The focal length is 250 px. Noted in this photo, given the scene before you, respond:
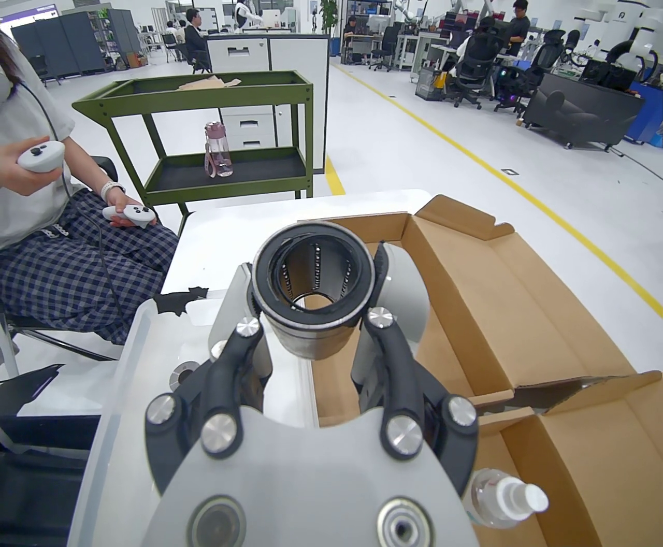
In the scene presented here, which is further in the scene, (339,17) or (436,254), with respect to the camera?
(339,17)

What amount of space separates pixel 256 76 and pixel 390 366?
120.2 centimetres

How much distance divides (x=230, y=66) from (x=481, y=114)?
3453 mm

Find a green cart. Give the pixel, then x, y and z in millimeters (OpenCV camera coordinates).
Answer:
(207, 135), at (-465, -527, 998)

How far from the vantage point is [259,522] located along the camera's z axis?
0.143 feet

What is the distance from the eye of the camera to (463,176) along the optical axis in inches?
77.97

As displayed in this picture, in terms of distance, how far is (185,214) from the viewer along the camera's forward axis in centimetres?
131.1

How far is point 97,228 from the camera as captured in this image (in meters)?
0.61

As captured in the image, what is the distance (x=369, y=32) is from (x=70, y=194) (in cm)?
619.4

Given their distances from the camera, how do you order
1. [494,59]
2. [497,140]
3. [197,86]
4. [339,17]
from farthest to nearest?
1. [339,17]
2. [494,59]
3. [497,140]
4. [197,86]

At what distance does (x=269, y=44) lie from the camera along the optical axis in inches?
55.40

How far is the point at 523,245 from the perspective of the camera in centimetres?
48.0

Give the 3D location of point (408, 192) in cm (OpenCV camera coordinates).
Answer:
(22.0, -18.1, 61.8)

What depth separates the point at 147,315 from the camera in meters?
0.30

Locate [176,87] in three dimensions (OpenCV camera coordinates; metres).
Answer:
(-0.538, -0.662, 0.891)

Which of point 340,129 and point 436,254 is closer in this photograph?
point 436,254

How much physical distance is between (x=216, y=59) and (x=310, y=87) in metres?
1.07

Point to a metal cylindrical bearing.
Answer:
[312, 287]

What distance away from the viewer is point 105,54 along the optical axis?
14.652 feet
